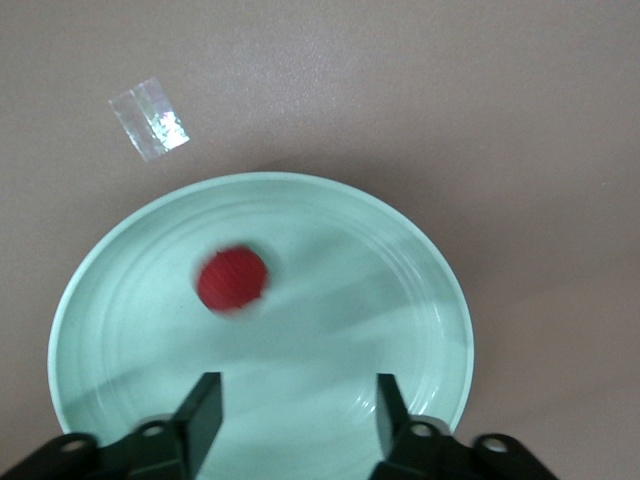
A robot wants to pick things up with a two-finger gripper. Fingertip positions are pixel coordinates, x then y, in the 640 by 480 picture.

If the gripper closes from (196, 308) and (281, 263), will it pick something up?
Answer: Yes

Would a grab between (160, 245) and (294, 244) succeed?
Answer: No

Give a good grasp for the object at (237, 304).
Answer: [[175, 260], [287, 296]]

